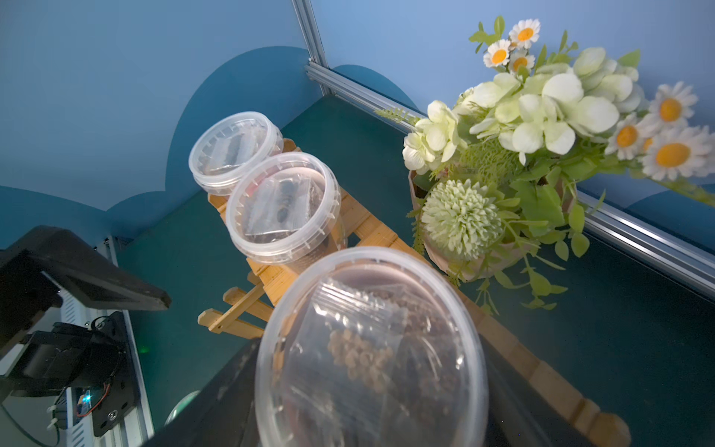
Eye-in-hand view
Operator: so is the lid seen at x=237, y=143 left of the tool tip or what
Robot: yes
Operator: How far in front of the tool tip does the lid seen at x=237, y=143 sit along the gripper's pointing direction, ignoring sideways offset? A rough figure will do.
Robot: about 13cm
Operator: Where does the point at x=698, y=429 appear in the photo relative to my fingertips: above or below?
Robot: below
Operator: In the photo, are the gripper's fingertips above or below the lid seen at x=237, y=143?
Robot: below
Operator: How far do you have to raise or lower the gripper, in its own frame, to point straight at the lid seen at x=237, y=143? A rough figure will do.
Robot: 4cm up
